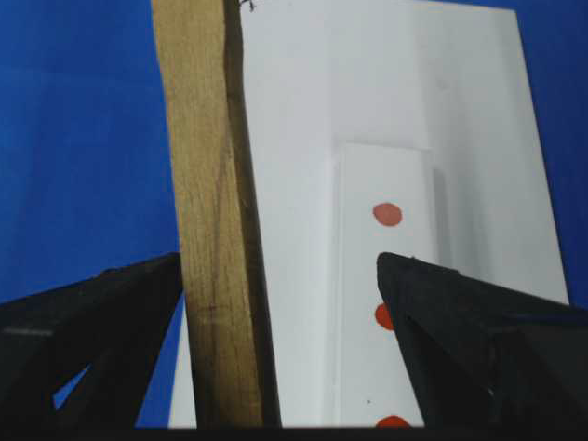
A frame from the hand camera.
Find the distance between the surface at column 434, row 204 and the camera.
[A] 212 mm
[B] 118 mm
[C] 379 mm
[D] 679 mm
C
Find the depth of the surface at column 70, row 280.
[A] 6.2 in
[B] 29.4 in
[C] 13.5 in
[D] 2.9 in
C
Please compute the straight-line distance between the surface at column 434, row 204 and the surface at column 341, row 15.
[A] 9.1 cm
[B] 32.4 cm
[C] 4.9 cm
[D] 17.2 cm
D
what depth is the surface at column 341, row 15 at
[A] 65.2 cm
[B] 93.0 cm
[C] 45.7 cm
C
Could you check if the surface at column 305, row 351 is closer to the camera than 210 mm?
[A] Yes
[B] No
B
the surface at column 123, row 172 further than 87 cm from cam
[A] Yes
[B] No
B
